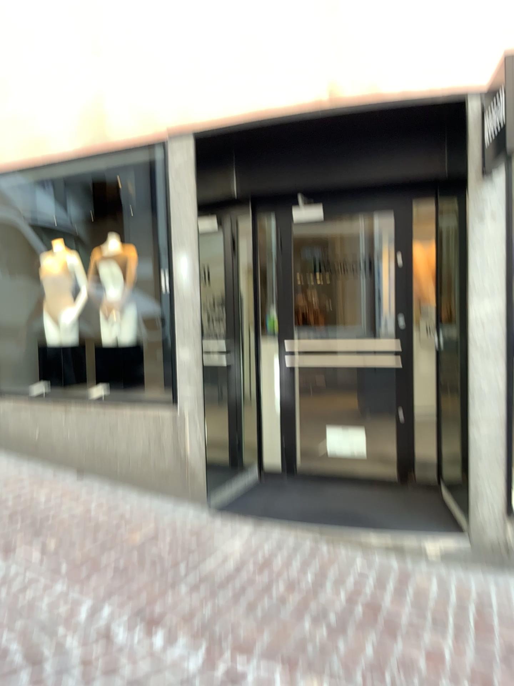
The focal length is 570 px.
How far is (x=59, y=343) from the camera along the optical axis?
4.84 meters

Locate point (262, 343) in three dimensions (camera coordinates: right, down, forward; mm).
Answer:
(36, 17, 4867)

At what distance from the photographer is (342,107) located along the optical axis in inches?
132

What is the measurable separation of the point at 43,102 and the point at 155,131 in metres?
1.11

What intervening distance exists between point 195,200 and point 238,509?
7.01 feet

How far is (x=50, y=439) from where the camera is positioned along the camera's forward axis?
447 centimetres

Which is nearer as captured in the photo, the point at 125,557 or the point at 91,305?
the point at 125,557

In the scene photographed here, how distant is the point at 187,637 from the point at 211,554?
769 millimetres

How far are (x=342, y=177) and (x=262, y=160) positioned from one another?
62 cm

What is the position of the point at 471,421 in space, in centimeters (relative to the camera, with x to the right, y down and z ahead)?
(123, 46, 331)

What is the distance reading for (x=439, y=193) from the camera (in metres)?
3.83

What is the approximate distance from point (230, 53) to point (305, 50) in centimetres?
50

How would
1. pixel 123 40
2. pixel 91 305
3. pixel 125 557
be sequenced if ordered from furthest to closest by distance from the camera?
pixel 91 305
pixel 123 40
pixel 125 557

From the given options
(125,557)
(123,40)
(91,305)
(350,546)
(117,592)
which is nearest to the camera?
(117,592)

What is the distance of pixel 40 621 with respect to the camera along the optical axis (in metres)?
2.54

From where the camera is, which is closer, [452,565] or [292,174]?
[452,565]

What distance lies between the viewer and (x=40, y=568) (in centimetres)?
299

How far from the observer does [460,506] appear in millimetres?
3840

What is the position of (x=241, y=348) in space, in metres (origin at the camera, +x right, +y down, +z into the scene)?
(-0.15, 0.06, 4.95)

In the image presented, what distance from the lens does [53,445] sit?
4.47 metres

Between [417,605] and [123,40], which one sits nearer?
[417,605]

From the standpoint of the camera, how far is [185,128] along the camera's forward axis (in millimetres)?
3742

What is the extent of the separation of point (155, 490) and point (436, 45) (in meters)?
3.32
